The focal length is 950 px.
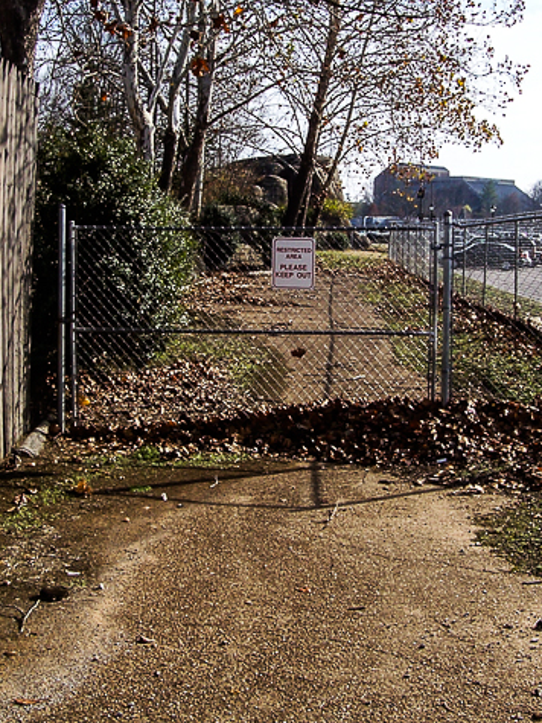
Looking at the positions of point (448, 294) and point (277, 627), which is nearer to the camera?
point (277, 627)

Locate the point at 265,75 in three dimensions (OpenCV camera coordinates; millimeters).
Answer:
(-133, -6631, 21523)

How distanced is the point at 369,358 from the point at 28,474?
6444 millimetres

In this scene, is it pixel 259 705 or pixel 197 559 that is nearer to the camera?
pixel 259 705

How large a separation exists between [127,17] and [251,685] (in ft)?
42.0

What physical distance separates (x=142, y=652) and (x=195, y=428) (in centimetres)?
392

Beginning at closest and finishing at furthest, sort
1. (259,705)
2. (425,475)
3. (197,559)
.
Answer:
(259,705) < (197,559) < (425,475)

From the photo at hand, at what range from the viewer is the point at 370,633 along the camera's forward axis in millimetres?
4338

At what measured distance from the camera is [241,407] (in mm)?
8843

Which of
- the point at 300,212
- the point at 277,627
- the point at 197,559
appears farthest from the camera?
the point at 300,212

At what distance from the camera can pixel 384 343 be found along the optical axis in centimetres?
1383

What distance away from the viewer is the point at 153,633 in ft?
14.4

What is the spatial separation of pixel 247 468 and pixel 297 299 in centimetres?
1153

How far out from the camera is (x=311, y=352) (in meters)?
13.2

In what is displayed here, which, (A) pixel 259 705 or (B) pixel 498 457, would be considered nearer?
(A) pixel 259 705

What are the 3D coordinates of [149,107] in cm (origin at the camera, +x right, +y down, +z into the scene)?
(-211, -442, 1627)

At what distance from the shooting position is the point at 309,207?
1506 inches

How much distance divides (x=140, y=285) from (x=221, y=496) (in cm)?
394

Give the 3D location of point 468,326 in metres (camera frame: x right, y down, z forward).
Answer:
(3.21, -0.57, 15.25)

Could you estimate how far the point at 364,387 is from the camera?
10071 mm

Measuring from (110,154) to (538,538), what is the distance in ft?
19.7

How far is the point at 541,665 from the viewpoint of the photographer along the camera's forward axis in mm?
3968

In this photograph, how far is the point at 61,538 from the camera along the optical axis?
18.7 feet
